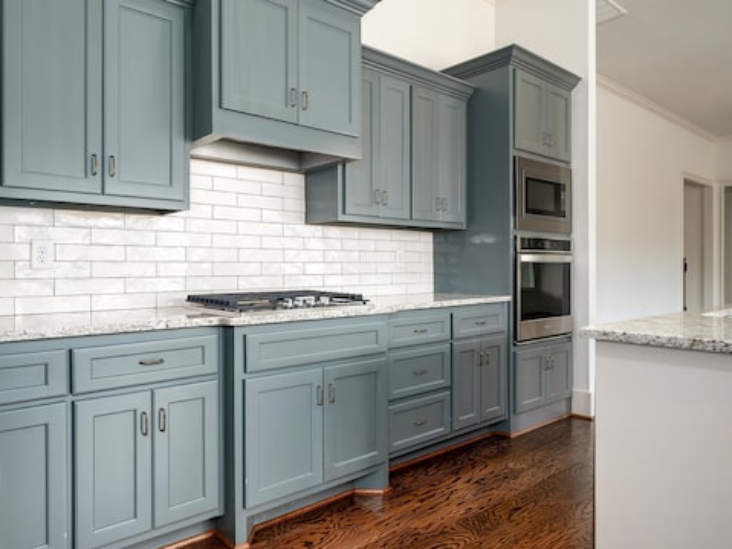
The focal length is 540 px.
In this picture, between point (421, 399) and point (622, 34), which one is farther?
point (622, 34)

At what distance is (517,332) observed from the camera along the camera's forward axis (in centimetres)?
361

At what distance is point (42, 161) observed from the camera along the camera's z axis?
6.36 ft

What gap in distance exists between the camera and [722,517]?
1.56 m

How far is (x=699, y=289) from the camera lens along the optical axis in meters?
8.29

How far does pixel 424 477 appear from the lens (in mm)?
2874

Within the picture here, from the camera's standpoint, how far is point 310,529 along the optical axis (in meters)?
2.28

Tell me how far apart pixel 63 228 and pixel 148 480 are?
1.11 m

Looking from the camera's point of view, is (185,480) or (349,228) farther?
(349,228)

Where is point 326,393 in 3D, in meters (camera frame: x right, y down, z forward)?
(-0.18, 0.52, 2.39)

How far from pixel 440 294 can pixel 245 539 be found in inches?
84.2

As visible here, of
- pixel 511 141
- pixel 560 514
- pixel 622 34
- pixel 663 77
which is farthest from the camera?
pixel 663 77

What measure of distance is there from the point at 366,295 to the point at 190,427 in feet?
5.50

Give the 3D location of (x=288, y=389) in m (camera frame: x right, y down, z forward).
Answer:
(-0.33, 0.48, 2.25)

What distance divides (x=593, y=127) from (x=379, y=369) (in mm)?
2691

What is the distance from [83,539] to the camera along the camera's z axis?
179 centimetres

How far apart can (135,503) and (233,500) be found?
0.36 meters

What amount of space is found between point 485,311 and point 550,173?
45.8 inches

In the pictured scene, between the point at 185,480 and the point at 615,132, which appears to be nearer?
the point at 185,480

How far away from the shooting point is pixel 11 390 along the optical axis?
1.63 m

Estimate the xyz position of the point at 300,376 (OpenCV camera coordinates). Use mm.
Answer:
(-281, 433, 2296)

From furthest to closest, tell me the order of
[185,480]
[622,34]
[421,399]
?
1. [622,34]
2. [421,399]
3. [185,480]

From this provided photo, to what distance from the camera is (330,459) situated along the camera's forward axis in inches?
95.0
